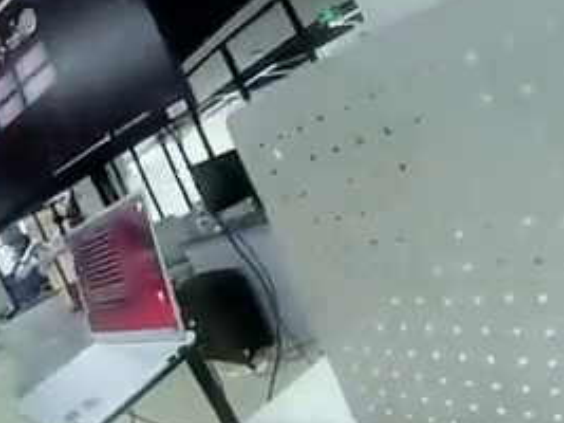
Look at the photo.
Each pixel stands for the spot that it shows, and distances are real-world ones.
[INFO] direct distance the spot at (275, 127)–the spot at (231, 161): 2.77m
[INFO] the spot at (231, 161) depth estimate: 3.11m
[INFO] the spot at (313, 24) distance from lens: 3.96m
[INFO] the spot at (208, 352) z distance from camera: 2.91m
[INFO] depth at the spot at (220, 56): 5.00m
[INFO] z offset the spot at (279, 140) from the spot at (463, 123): 0.12m
